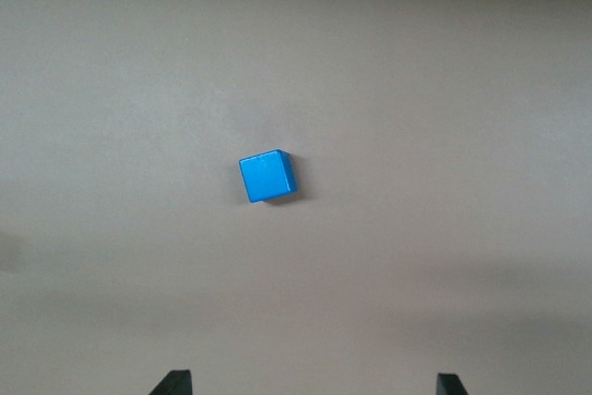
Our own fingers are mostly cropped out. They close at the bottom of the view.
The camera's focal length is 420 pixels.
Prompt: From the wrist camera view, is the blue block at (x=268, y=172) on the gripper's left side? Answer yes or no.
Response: yes

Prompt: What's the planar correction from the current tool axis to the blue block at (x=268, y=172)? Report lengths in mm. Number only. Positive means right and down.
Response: -73, -91

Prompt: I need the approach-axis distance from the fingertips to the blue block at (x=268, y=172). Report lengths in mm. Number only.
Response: 314

